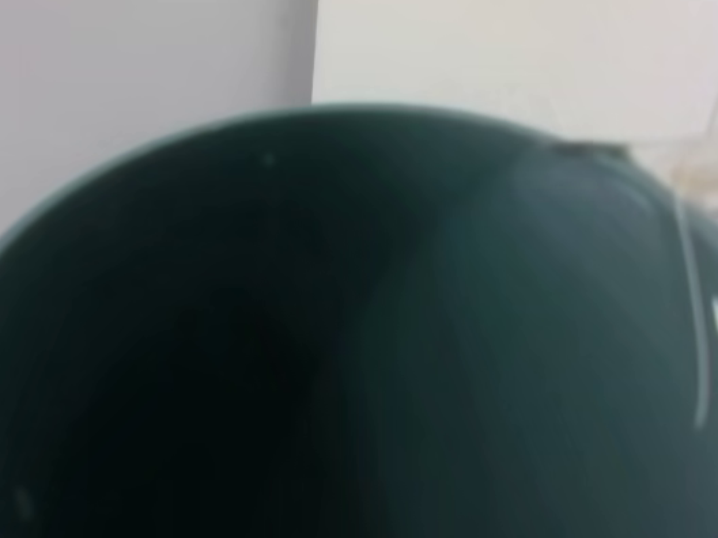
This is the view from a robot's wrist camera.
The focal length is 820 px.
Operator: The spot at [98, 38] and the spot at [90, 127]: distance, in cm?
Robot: 4.3
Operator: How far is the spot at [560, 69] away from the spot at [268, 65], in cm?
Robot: 19.4
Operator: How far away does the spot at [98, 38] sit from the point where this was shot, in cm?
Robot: 41.0
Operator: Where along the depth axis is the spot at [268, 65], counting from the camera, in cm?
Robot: 44.2
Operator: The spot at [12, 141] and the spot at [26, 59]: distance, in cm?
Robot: 4.0
